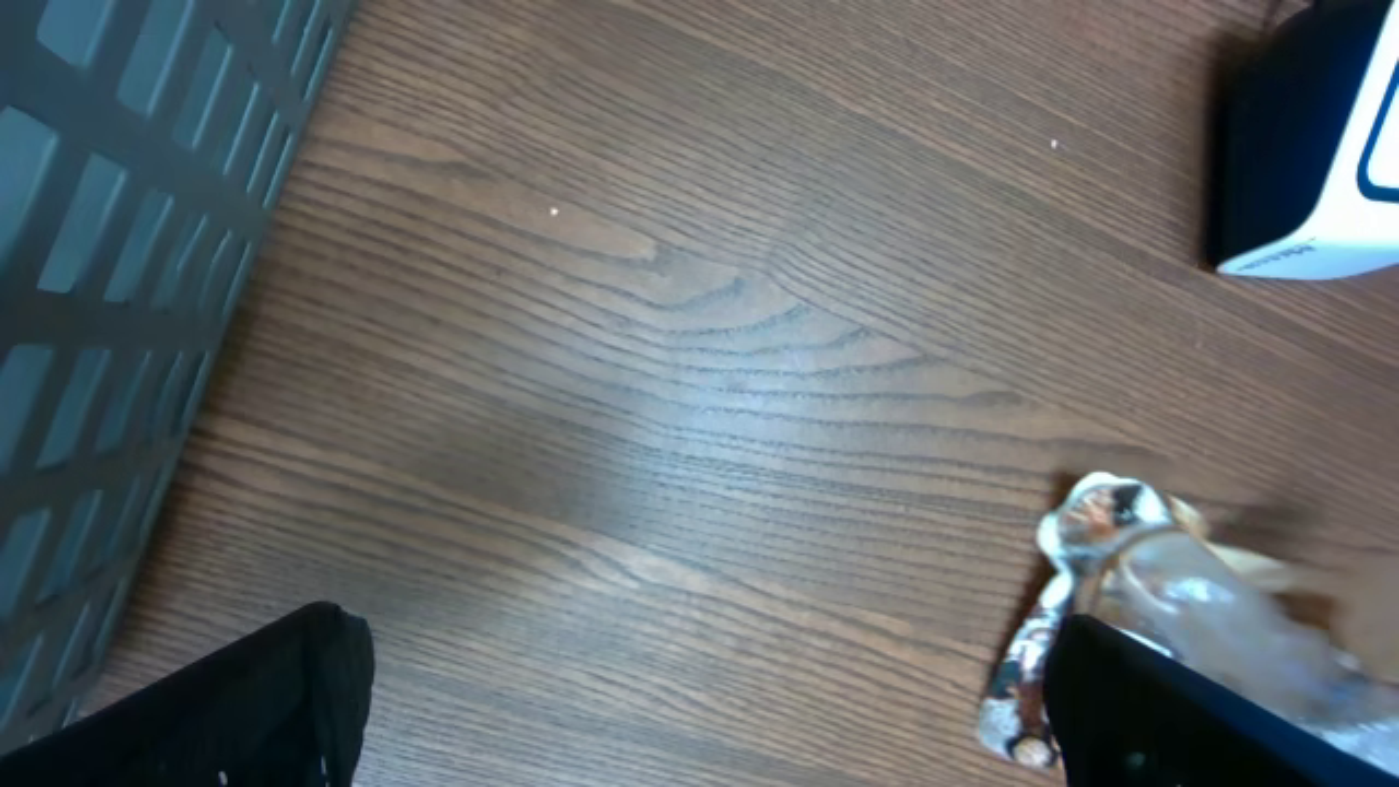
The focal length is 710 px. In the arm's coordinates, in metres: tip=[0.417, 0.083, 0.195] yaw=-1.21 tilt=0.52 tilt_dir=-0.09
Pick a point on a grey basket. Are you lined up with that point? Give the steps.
Grey basket: at (158, 88)
Spot straight below the gripper: (581, 480)
Gap right in the picture: about -0.092 m
Gap up in the picture: about 0.093 m
Picture right, in the arm's axes = (cos(yaw), sin(yaw)) = (cos(-1.21), sin(-1.21)) = (0.353, -0.936)
Picture up, in the arm's axes = (-sin(yaw), cos(yaw)) = (0.936, 0.353)
Move = gap right * picture right + gap up * picture up = -0.092 * (0.353, -0.936) + 0.093 * (0.936, 0.353) = (0.055, 0.119) m
Goal = tip + move = (0.417, 0.083) + (0.055, 0.119) = (0.472, 0.202) m
Distance to move = sqrt(0.055^2 + 0.119^2) = 0.131 m
Lined up (within 0.02 m)? 0.131 >= 0.02, so no
